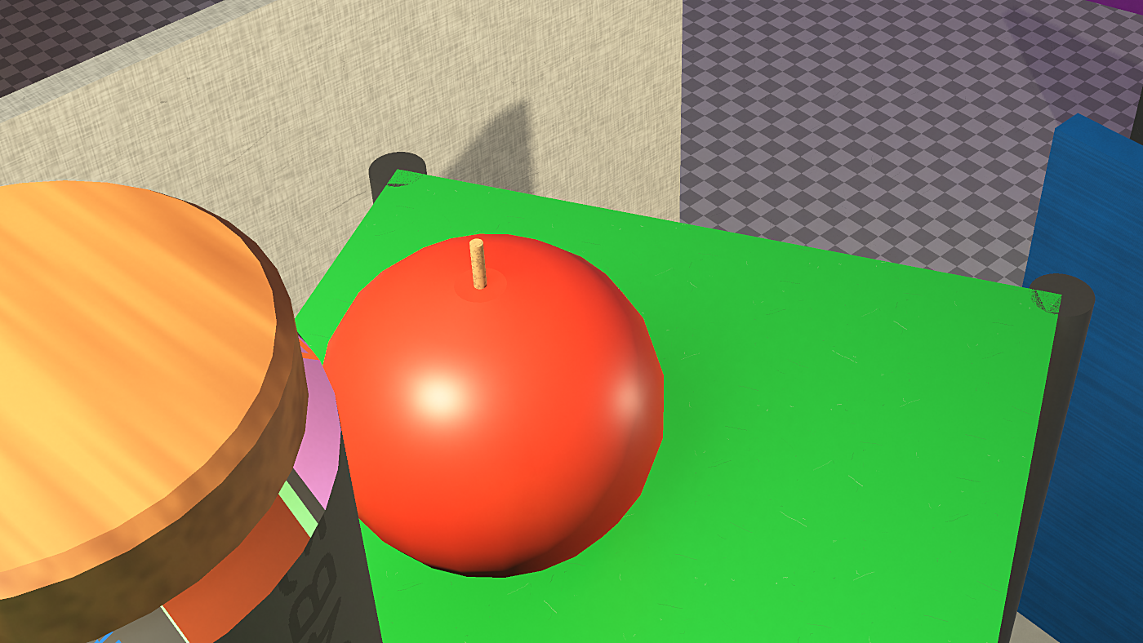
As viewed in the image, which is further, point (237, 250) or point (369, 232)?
point (369, 232)

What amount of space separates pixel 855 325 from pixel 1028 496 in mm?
83

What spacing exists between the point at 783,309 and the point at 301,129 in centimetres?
57.4

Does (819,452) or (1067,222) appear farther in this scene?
(1067,222)

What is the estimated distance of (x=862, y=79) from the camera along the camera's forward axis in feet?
9.938

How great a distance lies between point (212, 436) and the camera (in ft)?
0.597

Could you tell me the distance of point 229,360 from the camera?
0.627 feet

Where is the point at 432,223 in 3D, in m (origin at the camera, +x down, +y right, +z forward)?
(-0.025, -0.036, 0.414)

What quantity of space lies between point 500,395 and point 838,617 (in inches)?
3.38

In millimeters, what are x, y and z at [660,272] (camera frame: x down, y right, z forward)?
(-12, 22, 396)

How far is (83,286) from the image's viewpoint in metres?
0.202

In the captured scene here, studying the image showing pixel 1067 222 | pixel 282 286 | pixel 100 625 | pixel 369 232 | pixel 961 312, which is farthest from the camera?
pixel 1067 222

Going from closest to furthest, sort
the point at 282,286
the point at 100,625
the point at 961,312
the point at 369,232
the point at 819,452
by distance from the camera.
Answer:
the point at 100,625
the point at 282,286
the point at 819,452
the point at 961,312
the point at 369,232

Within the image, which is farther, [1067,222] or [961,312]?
[1067,222]

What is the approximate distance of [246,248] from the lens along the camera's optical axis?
0.677 feet

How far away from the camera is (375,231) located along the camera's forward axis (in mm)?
412

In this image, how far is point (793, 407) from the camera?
361 mm

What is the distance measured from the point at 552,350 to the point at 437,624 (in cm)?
6.7

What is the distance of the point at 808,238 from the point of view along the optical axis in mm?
2693

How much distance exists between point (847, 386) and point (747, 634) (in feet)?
0.242

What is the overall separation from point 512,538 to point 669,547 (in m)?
0.049

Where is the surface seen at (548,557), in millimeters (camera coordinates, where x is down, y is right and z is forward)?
(45, -4, 305)

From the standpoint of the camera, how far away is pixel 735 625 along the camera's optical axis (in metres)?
0.318
